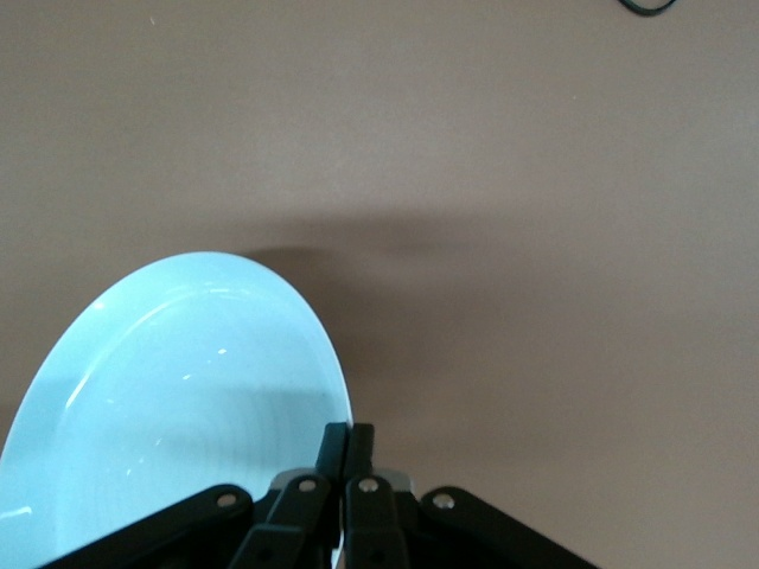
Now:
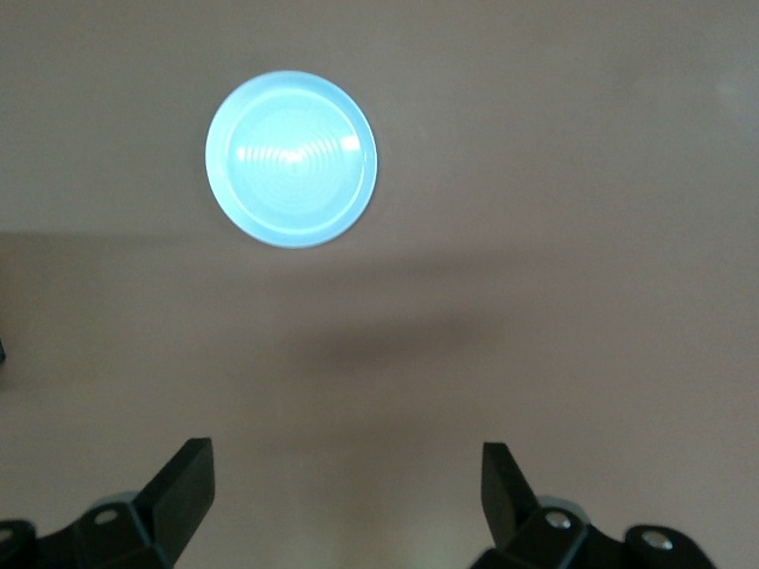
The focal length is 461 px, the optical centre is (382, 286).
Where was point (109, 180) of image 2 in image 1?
[62, 322]
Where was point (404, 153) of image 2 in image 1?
[524, 309]
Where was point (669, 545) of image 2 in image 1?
on the gripper
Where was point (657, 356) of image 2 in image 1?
out of view
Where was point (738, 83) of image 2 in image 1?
out of view
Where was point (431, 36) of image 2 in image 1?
[586, 139]
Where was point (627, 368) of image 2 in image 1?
out of view
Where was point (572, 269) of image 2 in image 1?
[740, 479]
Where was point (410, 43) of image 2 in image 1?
[554, 148]
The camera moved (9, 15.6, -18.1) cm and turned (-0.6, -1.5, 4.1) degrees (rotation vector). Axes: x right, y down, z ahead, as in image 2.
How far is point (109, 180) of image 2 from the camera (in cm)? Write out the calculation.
In image 1: (62, 322)
Lens distortion: small
With the camera's turn undone = (62, 322) rotated by (0.6, 1.5, -4.1) degrees = (83, 338)
Disparity in y = 338 - 180 = 158 px
Pixels from centre = 338 - 286 = 52 px
Depth = (focal length * move down - pixels from centre * move ahead) / disparity = (461 * 15.6 - 52 * (-18.1)) / 158 = (7191.6 - (-941.2)) / 158 = 8132.8 / 158 = 51.5 cm
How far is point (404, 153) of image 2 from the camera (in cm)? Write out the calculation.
In image 1: (524, 309)
Lens distortion: small
With the camera's turn undone = (524, 309) rotated by (0.6, 1.5, -4.1) degrees = (538, 294)
Disparity in y = 294 - 153 = 141 px
Pixels from centre = 294 - 286 = 8 px
Depth = (focal length * move down - pixels from centre * move ahead) / disparity = (461 * 15.6 - 8 * (-18.1)) / 141 = (7191.6 - (-144.8)) / 141 = 7336.4 / 141 = 52.0 cm
